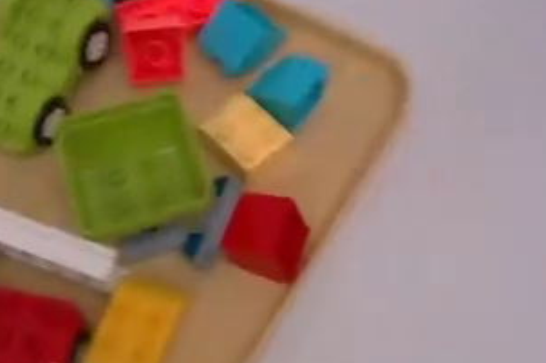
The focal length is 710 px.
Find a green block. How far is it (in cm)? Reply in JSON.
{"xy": [132, 161], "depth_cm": 35.6}
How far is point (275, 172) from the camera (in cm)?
37.7
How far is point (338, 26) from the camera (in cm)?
40.6
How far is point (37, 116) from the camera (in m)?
0.368
